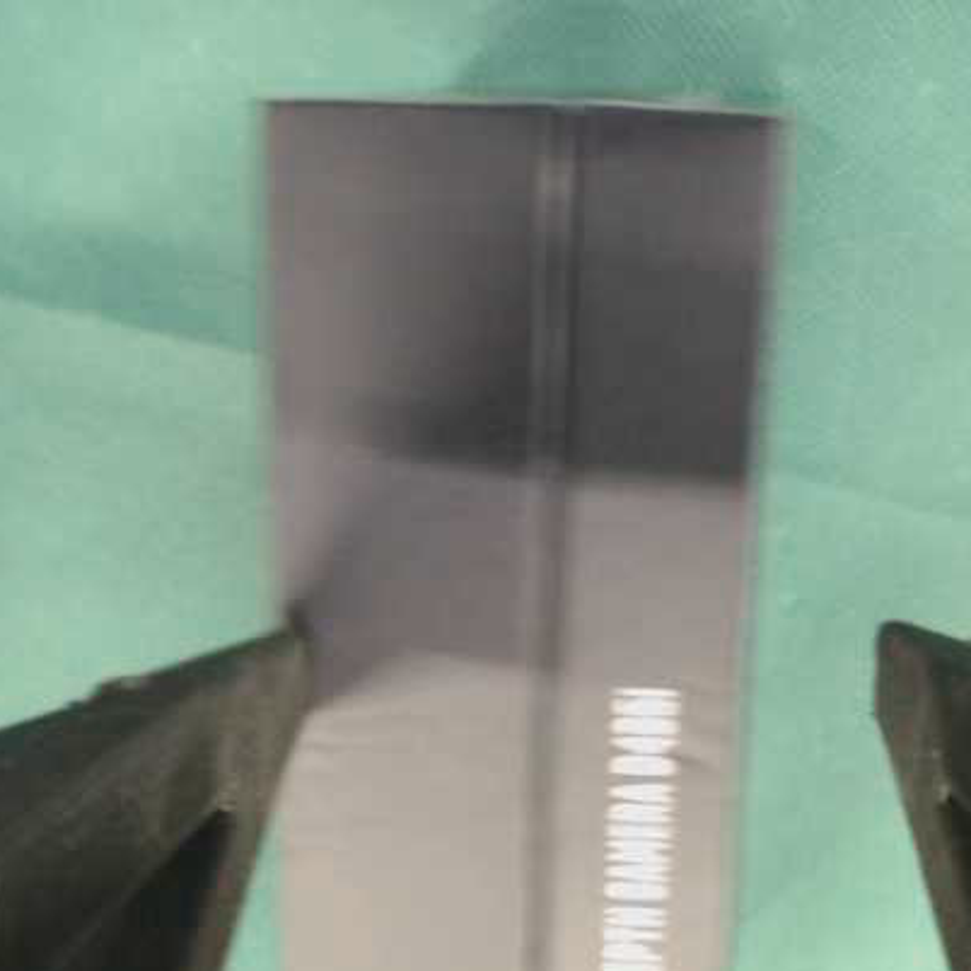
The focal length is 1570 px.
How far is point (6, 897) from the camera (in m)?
0.10
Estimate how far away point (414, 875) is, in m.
0.18
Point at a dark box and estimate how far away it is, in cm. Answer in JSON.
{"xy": [518, 605], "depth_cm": 16.9}
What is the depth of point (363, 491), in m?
0.17
